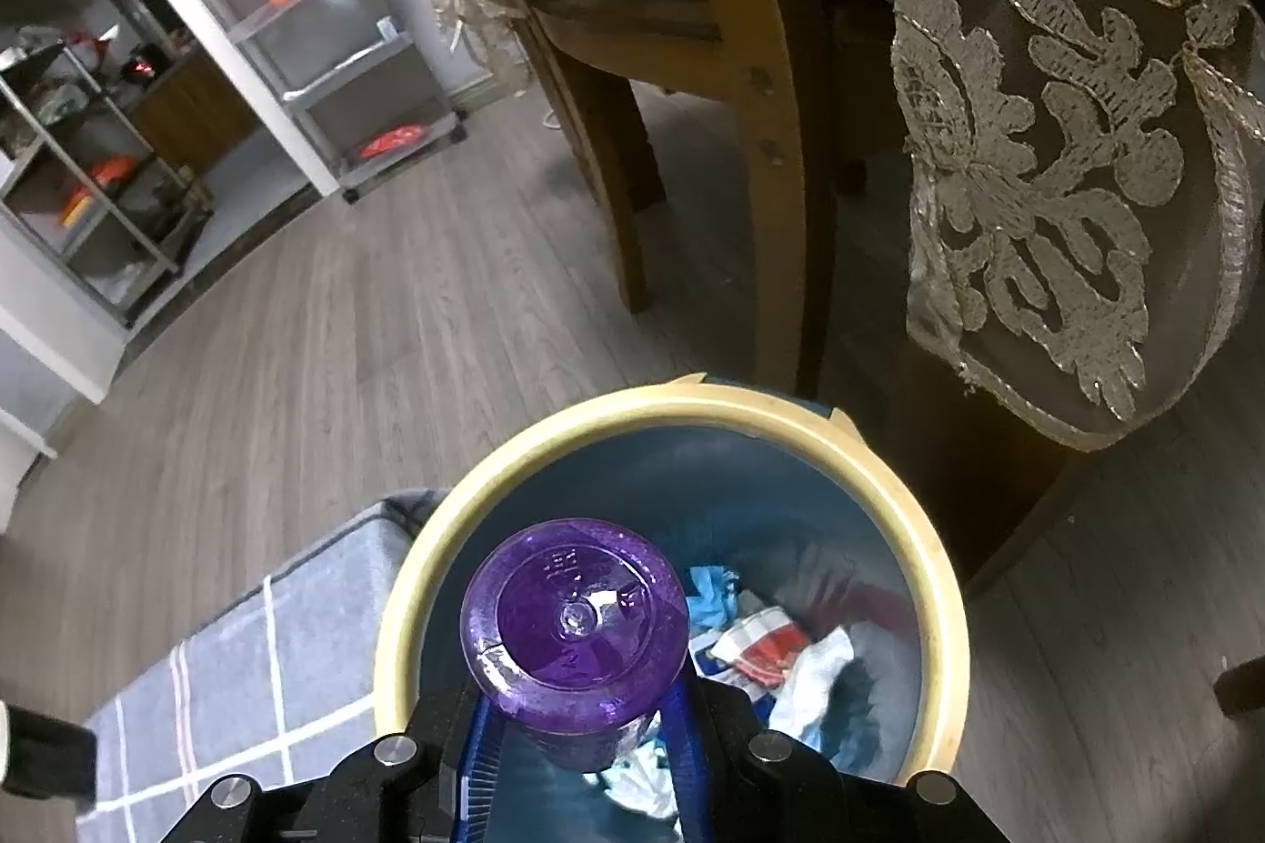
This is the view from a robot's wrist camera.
Input: Let me know whether the purple bottle at (572, 621) exceeds 0.025 m in width. Answer yes or no.
Output: yes
Input: please estimate depth for the trash bin at (738, 477)
Round it.
Output: 0.29 m
